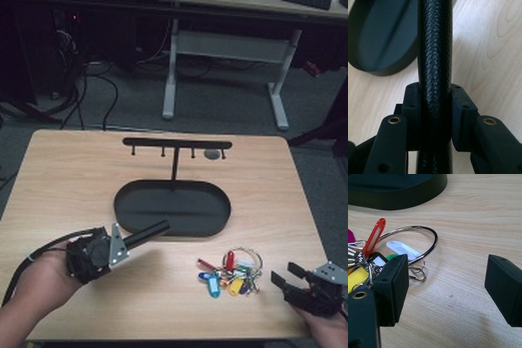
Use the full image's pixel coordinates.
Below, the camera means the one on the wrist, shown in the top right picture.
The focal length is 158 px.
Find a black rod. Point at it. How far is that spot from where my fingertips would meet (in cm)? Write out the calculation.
Where the fingertips would meet: pixel (431, 97), depth ≈ 11.4 cm
Black rod: pixel (434, 72), depth ≈ 9.1 cm
Ahead = object depth − fingertip depth = 9.1 − 11.4 = -2.3 cm
Right of the fingertips ≈ 0.0 cm
Down from the fingertips ≈ -1.6 cm
Total distance = √(ahead² + right² + down²) = √((-2.3)² + 0.0² + (-1.6)²) = 2.8 cm
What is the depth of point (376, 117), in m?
0.255
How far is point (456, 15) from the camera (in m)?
0.228
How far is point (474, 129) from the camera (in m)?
0.075
